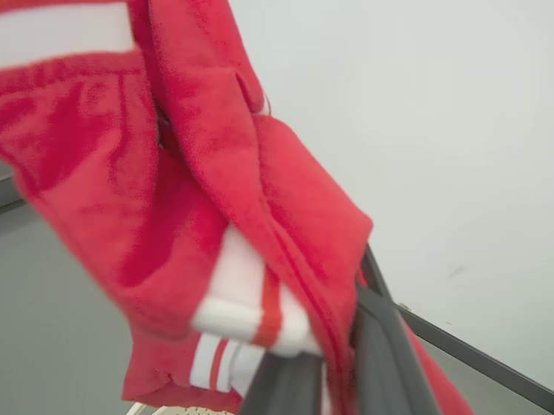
> Distance of pixel (511, 361) from camera < 0.8 meters? Write 1 for yes and 0 for no.
1
> From the camera's point of view, which is nearer: pixel (444, 299) or pixel (520, 322)?
pixel (520, 322)
> Need depth of pixel (470, 119) from the camera. I need it in m.
0.45
